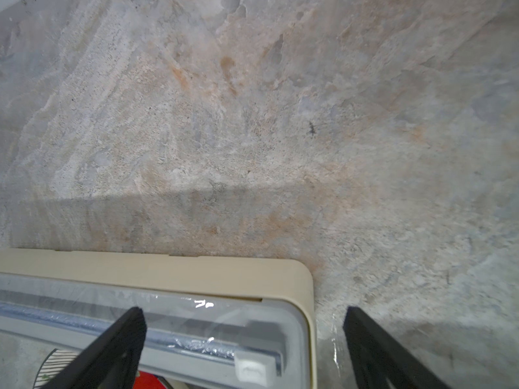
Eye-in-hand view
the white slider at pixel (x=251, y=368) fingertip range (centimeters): 2.6
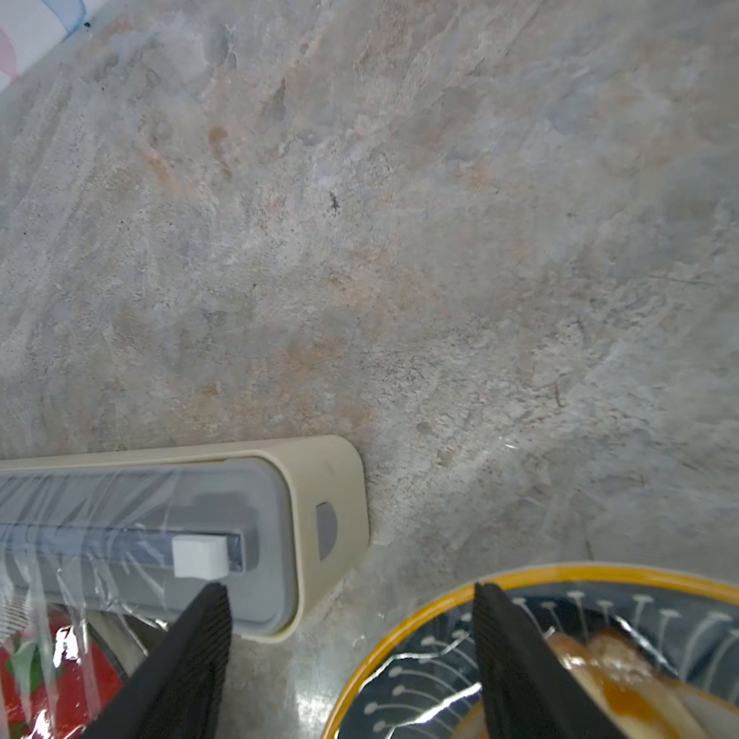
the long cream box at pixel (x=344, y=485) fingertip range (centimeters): 6.7
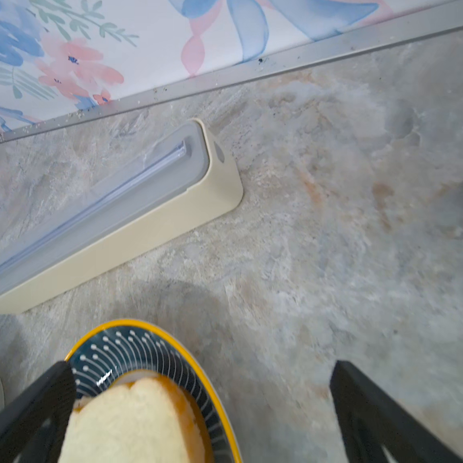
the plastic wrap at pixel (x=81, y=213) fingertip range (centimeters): 19.2
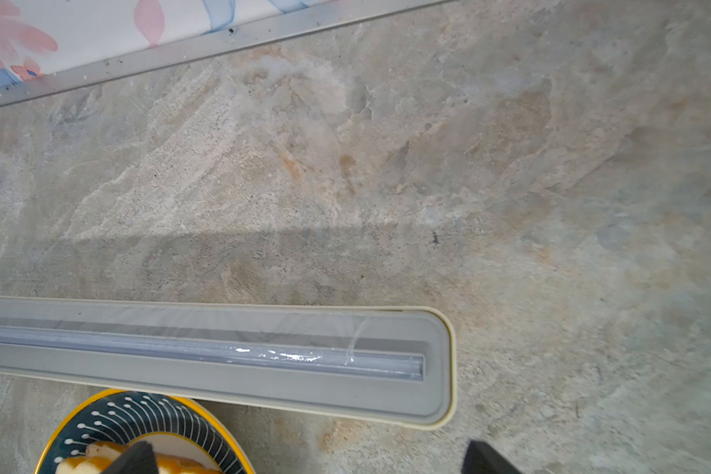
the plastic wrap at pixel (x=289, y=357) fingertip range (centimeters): 8.1
